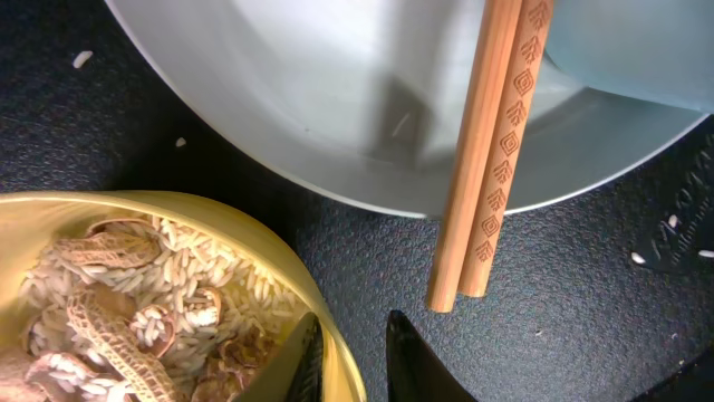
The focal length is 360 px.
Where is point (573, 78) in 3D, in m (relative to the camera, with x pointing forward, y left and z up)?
(0.106, -0.064, 0.036)

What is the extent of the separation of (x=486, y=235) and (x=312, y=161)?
0.170ft

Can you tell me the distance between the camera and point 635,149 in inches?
3.91

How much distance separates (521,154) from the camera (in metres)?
0.11

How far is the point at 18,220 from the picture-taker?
93 millimetres

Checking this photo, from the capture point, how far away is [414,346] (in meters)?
0.07

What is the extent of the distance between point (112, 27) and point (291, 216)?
0.07m

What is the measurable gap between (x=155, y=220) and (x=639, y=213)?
0.535ft

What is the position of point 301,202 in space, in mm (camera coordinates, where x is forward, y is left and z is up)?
(119, 18, 0)

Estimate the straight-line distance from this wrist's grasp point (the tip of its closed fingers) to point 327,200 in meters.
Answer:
0.04

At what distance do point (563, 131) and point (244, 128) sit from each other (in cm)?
9.4

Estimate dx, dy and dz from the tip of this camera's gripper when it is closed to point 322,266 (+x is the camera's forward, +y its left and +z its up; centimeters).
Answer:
(3.0, 1.1, 1.2)

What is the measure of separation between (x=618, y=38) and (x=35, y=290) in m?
0.17

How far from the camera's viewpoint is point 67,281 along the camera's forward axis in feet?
0.35

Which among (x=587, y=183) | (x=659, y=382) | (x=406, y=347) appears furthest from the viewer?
(x=659, y=382)

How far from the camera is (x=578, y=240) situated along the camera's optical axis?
5.08 inches

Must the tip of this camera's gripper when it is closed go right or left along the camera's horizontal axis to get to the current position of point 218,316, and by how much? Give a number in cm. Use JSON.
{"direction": "left", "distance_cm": 4.3}

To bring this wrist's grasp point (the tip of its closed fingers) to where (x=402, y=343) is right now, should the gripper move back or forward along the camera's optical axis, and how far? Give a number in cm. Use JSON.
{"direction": "back", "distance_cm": 1.9}

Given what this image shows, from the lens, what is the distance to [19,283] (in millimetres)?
108

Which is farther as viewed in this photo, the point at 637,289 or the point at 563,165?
the point at 637,289

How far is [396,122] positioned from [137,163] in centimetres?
8.1

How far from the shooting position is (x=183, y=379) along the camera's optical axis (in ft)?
0.35

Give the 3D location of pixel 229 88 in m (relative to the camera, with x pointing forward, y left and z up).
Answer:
(0.101, 0.036, 0.032)

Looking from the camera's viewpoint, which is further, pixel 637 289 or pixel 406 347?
pixel 637 289

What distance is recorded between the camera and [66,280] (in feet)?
0.35

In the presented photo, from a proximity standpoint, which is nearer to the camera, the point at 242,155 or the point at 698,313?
the point at 242,155

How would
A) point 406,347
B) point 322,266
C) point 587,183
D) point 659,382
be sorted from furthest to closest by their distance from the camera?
1. point 659,382
2. point 322,266
3. point 587,183
4. point 406,347
